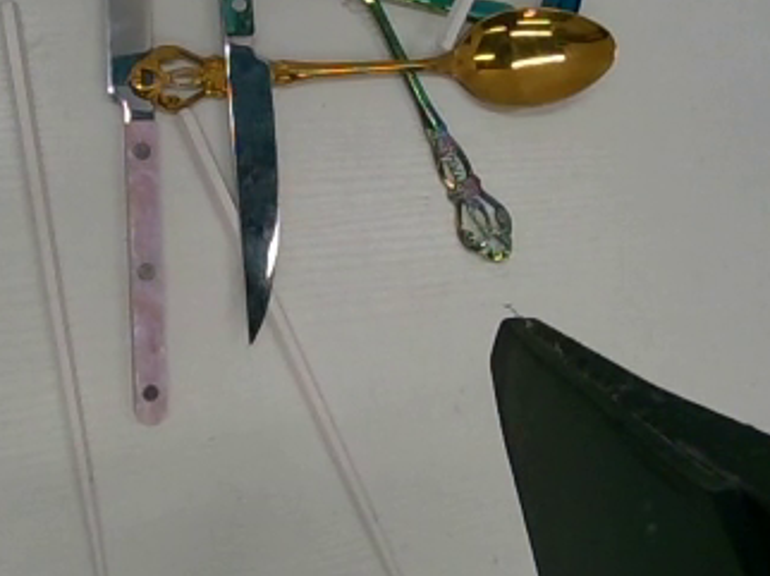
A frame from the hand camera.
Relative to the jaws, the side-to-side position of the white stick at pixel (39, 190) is 7.9 cm to the left.
